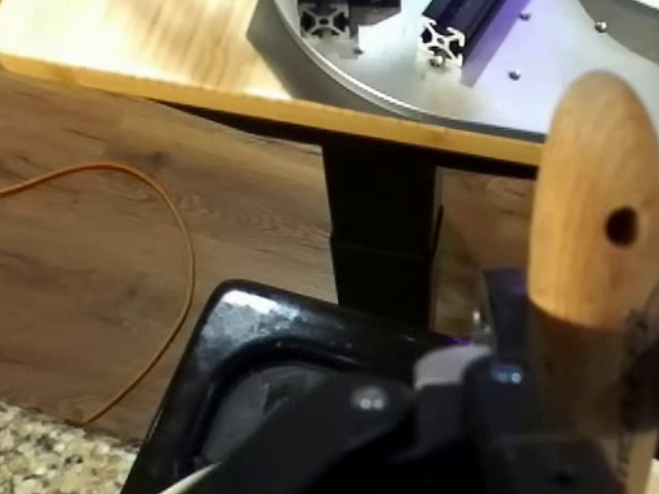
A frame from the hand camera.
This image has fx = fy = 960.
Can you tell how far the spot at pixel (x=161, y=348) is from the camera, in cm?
It's about 136.9 cm away.
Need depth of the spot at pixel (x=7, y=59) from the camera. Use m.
The spot at pixel (x=7, y=59) sits about 0.510 m away.
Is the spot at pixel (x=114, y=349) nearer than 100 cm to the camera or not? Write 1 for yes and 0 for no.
0
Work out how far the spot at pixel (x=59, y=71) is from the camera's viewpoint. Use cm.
It's roughly 50.7 cm from the lens.
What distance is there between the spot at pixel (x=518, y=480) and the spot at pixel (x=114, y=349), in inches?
52.1 in
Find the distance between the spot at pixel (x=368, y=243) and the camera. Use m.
0.693 m.
